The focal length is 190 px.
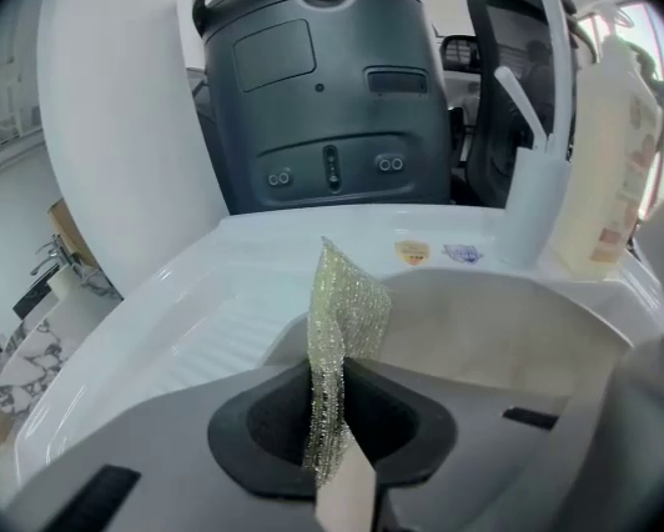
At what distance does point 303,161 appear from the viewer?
35.2 centimetres

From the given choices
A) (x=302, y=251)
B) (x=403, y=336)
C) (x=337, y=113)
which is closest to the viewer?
(x=403, y=336)

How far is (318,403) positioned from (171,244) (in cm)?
33.5

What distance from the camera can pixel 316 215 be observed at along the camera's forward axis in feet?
0.881

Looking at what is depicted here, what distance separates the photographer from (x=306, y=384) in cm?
8.7

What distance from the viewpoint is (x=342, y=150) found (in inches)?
13.13

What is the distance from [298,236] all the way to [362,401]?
0.682ft

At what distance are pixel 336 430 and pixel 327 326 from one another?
2.42 inches

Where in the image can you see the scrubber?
[342, 317]

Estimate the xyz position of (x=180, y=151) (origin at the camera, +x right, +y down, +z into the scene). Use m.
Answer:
(-0.262, -0.202, 0.244)

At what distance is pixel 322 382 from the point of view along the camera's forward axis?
91 millimetres

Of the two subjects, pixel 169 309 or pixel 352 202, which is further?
pixel 352 202

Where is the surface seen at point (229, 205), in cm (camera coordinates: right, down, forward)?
(-26.5, -15.8, 43.8)

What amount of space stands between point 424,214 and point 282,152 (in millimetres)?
300

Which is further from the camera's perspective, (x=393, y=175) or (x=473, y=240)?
(x=393, y=175)

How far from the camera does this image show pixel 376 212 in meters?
0.245

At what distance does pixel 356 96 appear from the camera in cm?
27.4

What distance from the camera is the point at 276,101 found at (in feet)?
0.946
